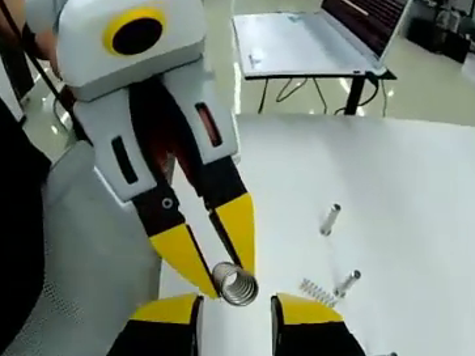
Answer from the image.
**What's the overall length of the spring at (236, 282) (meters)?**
0.027 m

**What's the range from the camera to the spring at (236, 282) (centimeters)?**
13.5 cm

